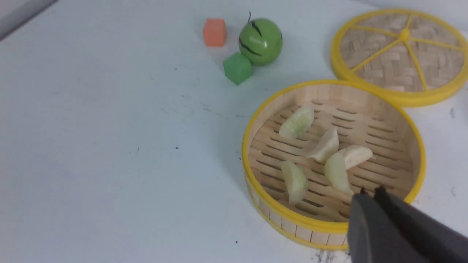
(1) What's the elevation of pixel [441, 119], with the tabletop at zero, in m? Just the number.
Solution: 0.000
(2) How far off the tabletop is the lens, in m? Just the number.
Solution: 0.416
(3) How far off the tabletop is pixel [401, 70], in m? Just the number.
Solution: 0.028
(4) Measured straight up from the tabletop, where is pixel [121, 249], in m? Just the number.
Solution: 0.000
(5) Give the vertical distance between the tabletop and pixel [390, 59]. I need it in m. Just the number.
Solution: 0.032
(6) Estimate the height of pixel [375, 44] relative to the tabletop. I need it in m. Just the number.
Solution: 0.034
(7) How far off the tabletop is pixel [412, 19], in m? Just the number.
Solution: 0.032
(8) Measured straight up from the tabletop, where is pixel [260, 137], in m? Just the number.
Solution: 0.037
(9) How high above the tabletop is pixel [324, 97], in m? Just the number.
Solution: 0.039
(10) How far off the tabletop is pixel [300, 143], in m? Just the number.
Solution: 0.029
